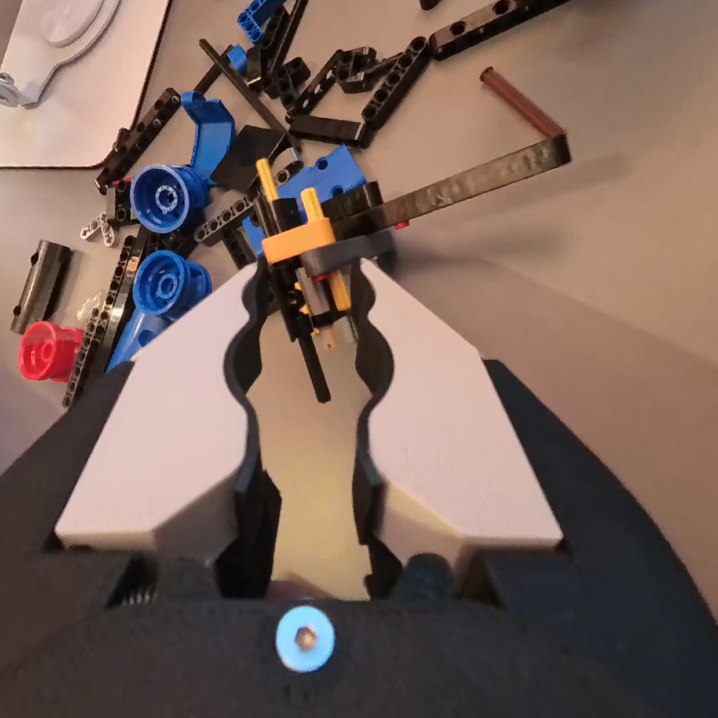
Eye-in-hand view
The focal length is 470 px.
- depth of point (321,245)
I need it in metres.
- 0.141 m
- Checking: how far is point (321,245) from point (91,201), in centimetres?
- 19.4 cm
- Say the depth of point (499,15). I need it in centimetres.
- 16.8 cm
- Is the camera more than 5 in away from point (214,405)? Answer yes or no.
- No
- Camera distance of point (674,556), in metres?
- 0.068 m
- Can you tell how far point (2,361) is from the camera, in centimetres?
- 26.4 cm
